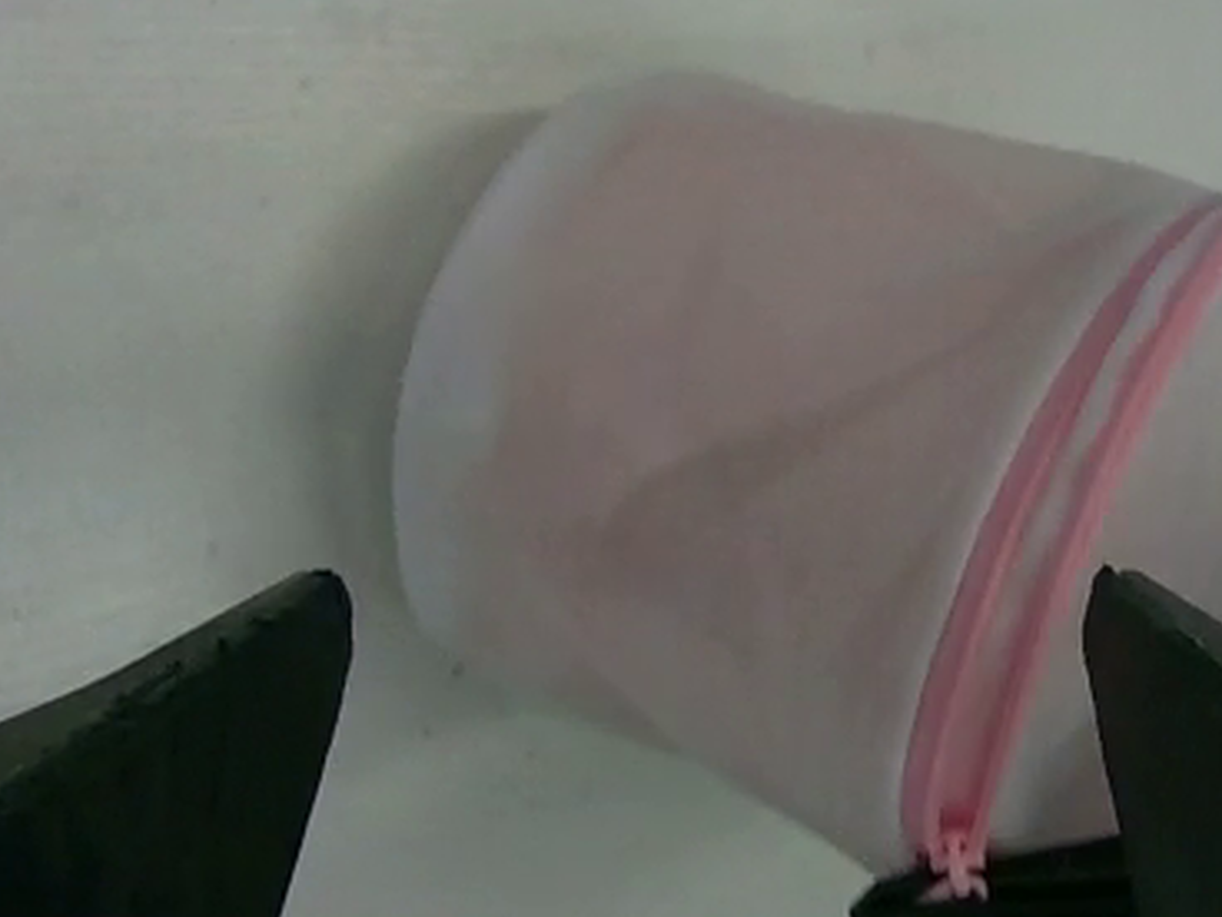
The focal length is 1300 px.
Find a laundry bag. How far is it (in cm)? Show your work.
Position in the image: (795, 403)
Opposite edges: (820, 833), (931, 127)
Apparent span = sqrt((931 - 820)**2 + (833 - 127)**2) = 715 px
Real span ~ 13.4 cm
Depth = focal length * real span / apparent span = 1300 * 13.4 / 715 = 24.4 cm
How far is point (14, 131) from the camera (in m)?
0.250
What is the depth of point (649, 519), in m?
0.241
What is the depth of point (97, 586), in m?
0.262
